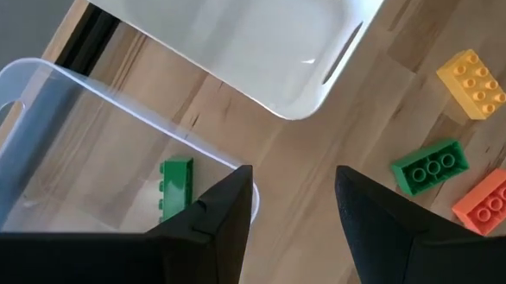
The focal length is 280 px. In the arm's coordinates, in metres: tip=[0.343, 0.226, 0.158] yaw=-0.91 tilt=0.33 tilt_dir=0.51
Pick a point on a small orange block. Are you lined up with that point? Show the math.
Small orange block: at (500, 193)
Going straight down, the gripper lands at: (275, 147)
Gap right in the picture ≈ 0.223 m
Gap up in the picture ≈ -0.048 m
Picture right, in the arm's axes = (cos(yaw), sin(yaw)) = (cos(-0.91), sin(-0.91)) = (0.614, -0.790)
Picture up, in the arm's axes = (-sin(yaw), cos(yaw)) = (0.790, 0.614)
Move = gap right * picture right + gap up * picture up = 0.223 * (0.614, -0.790) + (-0.048) * (0.790, 0.614) = (0.099, -0.206) m
Goal = tip + move = (0.343, 0.226) + (0.099, -0.206) = (0.442, 0.020) m
Length of the move = sqrt(0.099^2 + (-0.206)^2) = 0.229 m
Lined up (within 0.02 m)? 0.229 >= 0.02, so no
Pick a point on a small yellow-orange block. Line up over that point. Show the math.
Small yellow-orange block: at (470, 81)
Going straight down, the gripper lands at: (275, 147)
Gap right in the picture ≈ 0.188 m
Gap up in the picture ≈ 0.063 m
Picture right, in the arm's axes = (cos(yaw), sin(yaw)) = (cos(-0.91), sin(-0.91)) = (0.614, -0.790)
Picture up, in the arm's axes = (-sin(yaw), cos(yaw)) = (0.790, 0.614)
Move = gap right * picture right + gap up * picture up = 0.188 * (0.614, -0.790) + 0.063 * (0.790, 0.614) = (0.165, -0.110) m
Goal = tip + move = (0.343, 0.226) + (0.165, -0.110) = (0.508, 0.116) m
Length of the move = sqrt(0.165^2 + (-0.110)^2) = 0.198 m
Lined up before moving (within 0.02 m)? 0.198 >= 0.02, so no
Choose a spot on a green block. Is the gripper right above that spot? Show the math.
Green block: at (437, 162)
Going straight down, the gripper lands at: (275, 147)
Gap right in the picture ≈ 0.155 m
Gap up in the picture ≈ -0.015 m
Picture right, in the arm's axes = (cos(yaw), sin(yaw)) = (cos(-0.91), sin(-0.91)) = (0.614, -0.790)
Picture up, in the arm's axes = (-sin(yaw), cos(yaw)) = (0.790, 0.614)
Move = gap right * picture right + gap up * picture up = 0.155 * (0.614, -0.790) + (-0.015) * (0.790, 0.614) = (0.083, -0.132) m
Goal = tip + move = (0.343, 0.226) + (0.083, -0.132) = (0.426, 0.094) m
Length of the move = sqrt(0.083^2 + (-0.132)^2) = 0.156 m
Lined up (within 0.02 m)? 0.156 >= 0.02, so no
